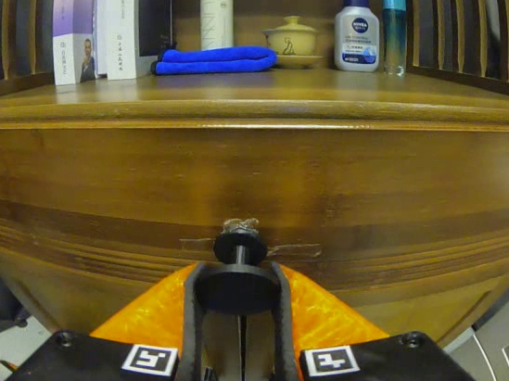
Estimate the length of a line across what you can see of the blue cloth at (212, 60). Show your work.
True span ≈ 13.2 cm
Opposite edges: (156, 62), (275, 58)
Span in pixels = √((275 − 156)² + (62 − 58)²) = 119 px
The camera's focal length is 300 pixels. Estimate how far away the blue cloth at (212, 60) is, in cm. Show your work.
Depth = focal length × true span / span in pixels = 300 × 13.2 / 119 = 33.3 cm
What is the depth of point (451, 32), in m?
0.312
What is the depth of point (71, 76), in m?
0.285
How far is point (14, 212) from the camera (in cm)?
16.4
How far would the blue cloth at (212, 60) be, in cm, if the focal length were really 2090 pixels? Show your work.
Depth = focal length × true span / span in pixels = 2090 × 13.2 / 119 = 231.8 cm
